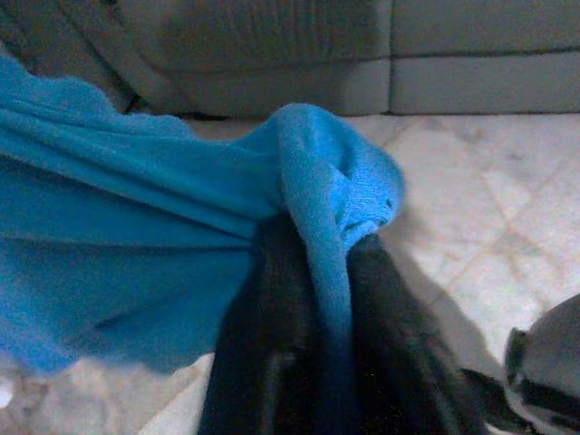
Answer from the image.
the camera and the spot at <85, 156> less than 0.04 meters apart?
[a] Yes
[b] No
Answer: b
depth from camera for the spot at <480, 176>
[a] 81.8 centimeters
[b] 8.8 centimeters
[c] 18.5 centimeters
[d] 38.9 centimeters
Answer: a
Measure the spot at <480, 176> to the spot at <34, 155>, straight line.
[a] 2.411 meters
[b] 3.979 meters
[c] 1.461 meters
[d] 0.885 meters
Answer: d
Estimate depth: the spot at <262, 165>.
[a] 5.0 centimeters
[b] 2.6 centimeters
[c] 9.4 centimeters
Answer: c
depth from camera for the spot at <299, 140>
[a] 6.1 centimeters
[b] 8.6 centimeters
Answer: b
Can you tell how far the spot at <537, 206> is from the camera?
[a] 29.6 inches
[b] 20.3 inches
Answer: a
